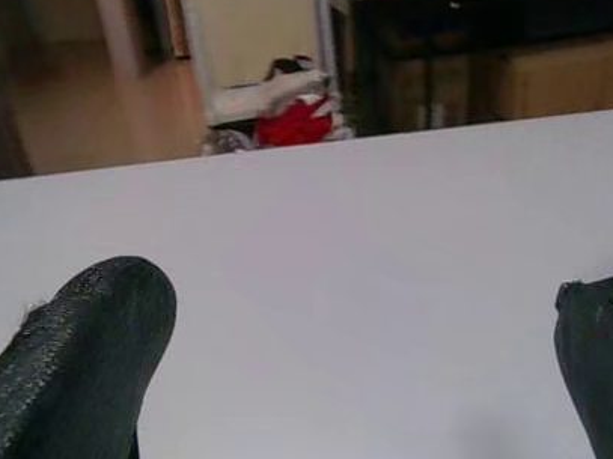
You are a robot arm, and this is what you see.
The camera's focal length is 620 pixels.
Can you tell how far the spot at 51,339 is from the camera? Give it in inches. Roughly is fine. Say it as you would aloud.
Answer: Three inches
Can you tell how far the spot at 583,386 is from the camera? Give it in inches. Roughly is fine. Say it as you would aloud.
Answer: Four inches
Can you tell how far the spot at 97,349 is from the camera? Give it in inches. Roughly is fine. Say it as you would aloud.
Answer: Three inches
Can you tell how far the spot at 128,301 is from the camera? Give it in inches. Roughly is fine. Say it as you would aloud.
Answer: Three inches
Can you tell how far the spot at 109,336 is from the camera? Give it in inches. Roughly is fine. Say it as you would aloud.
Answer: Three inches
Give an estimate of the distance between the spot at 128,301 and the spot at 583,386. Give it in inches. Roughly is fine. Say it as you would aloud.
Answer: Three inches
